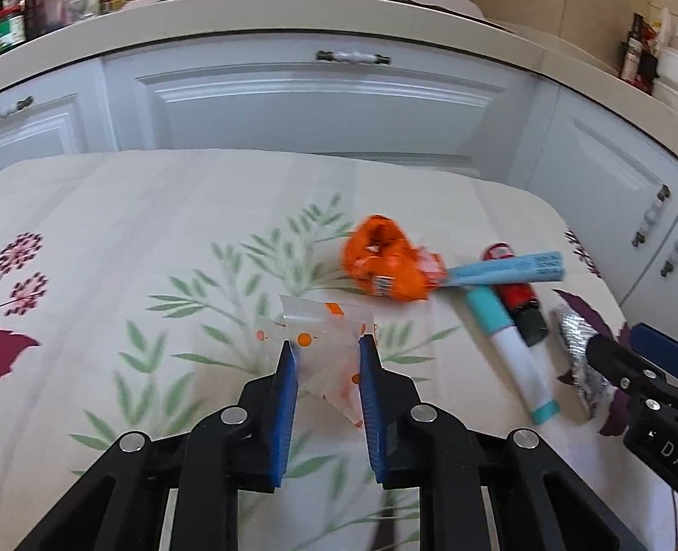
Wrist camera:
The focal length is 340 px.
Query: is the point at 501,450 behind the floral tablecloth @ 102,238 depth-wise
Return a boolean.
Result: False
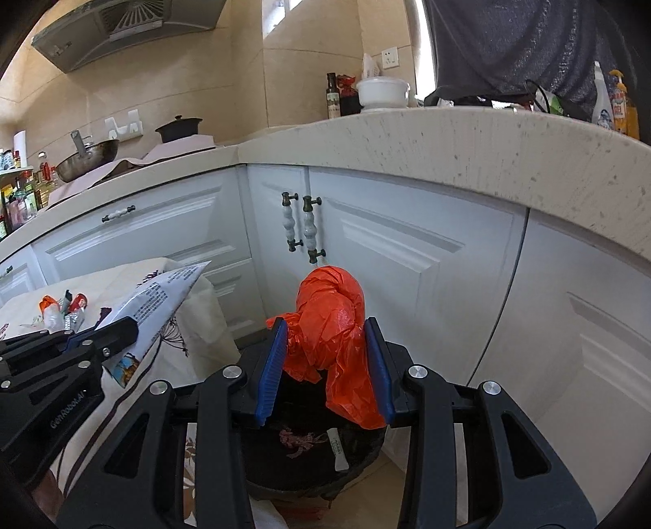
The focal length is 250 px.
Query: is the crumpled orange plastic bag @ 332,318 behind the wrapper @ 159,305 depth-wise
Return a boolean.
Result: False
